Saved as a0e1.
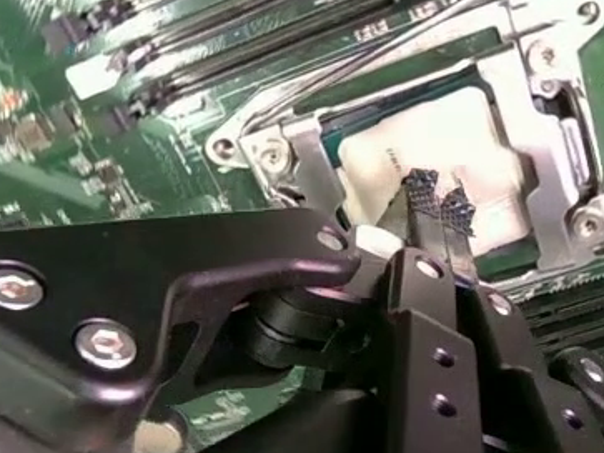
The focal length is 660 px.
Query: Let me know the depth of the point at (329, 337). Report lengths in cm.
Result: 11.1
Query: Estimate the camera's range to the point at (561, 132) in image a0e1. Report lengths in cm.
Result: 15.2
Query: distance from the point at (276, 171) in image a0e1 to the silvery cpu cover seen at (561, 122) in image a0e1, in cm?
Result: 7.0
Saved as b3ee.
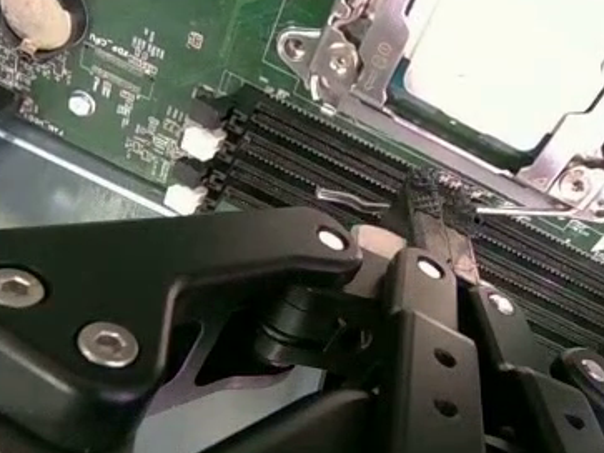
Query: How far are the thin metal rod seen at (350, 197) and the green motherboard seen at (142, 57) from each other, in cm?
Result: 6.9
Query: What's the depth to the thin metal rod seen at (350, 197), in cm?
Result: 19.4
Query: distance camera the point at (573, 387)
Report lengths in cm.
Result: 10.7
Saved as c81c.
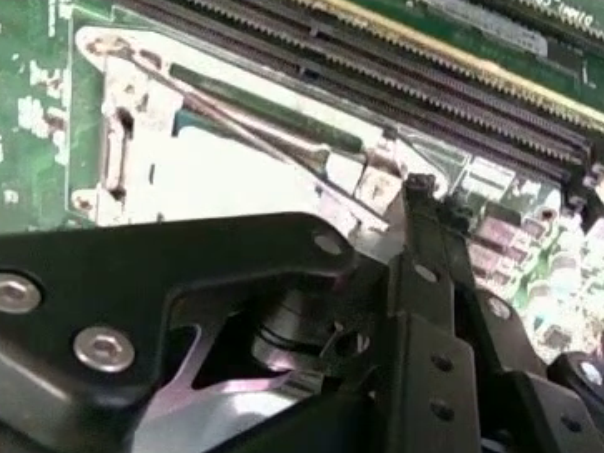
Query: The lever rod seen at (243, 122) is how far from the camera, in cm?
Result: 17.4
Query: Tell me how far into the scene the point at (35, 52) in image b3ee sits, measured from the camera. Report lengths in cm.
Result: 19.1
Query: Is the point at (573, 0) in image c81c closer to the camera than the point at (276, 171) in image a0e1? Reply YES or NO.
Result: YES.
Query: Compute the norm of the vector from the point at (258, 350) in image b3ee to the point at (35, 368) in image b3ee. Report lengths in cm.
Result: 4.6
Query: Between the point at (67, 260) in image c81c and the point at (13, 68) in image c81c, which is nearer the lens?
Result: point at (67, 260) in image c81c
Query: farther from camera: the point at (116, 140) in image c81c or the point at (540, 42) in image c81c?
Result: point at (116, 140) in image c81c
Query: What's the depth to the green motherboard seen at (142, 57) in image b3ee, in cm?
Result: 19.1
